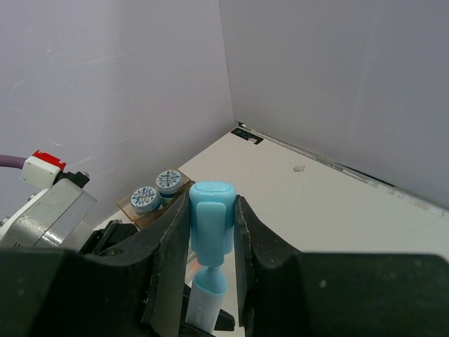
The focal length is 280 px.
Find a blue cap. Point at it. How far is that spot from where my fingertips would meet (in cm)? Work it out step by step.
Where the fingertips would meet: at (213, 203), depth ~ 14.9 cm
Blue cap: at (212, 198), depth ~ 13.4 cm
Ahead = object depth - fingertip depth = 13.4 - 14.9 = -1.5 cm
Right of the fingertips ~ 0.1 cm
Down from the fingertips ~ -0.4 cm
Total distance = sqrt(ahead**2 + right**2 + down**2) = sqrt((-1.5)**2 + 0.1**2 + (-0.4)**2) = 1.6 cm
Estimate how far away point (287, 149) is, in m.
0.771
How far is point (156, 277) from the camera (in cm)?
6.8
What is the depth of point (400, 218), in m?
0.563
